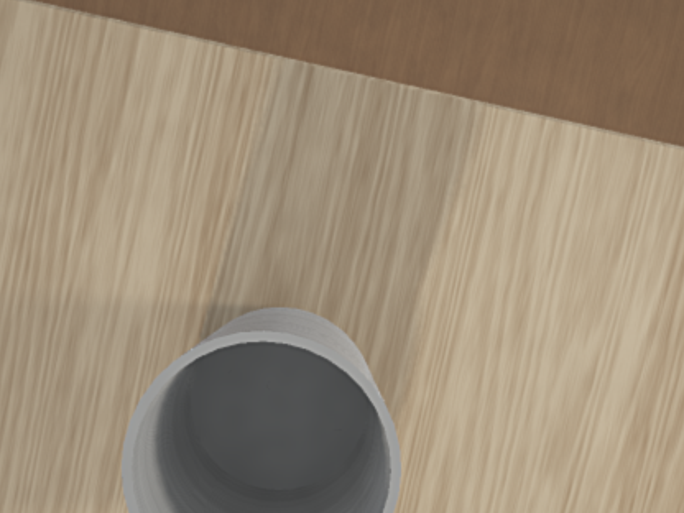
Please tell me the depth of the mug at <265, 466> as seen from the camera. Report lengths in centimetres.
Maybe 27.7 centimetres.
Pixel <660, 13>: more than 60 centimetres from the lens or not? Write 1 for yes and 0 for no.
1
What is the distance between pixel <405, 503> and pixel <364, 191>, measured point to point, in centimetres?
That's roughly 13.7 centimetres.
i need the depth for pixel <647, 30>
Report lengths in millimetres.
Around 1132 millimetres.
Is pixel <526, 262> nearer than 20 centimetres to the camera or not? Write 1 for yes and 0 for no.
0
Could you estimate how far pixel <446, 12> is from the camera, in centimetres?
I'd estimate 111.9 centimetres.
